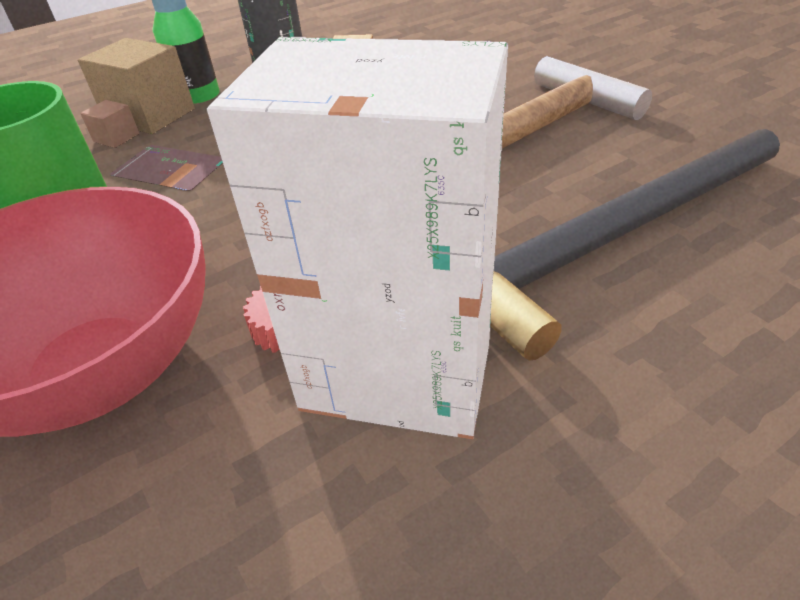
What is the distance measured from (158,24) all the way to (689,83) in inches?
20.05

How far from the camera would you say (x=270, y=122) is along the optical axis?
0.624ft

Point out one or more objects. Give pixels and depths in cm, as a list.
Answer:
- cube [110, 123]: 52.4 cm
- box [140, 81]: 52.4 cm

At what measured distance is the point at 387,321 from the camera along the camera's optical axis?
24.3 centimetres

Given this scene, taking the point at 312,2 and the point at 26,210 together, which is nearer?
the point at 26,210

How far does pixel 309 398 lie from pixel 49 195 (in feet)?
0.685

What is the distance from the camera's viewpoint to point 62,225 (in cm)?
36.2

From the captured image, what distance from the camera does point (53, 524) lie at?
0.270 metres

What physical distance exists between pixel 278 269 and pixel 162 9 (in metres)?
0.435

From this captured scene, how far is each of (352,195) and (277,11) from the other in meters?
0.441

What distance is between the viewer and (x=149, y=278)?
0.368 metres

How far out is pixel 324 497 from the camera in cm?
27.1

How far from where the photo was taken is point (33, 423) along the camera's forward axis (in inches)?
10.14

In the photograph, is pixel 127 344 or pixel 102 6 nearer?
pixel 127 344

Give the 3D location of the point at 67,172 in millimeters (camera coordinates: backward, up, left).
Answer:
(-361, 79, 206)

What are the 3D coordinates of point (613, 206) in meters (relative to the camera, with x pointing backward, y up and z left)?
(-0.380, 0.061, -0.139)

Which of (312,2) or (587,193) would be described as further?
(312,2)

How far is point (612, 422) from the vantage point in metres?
0.291
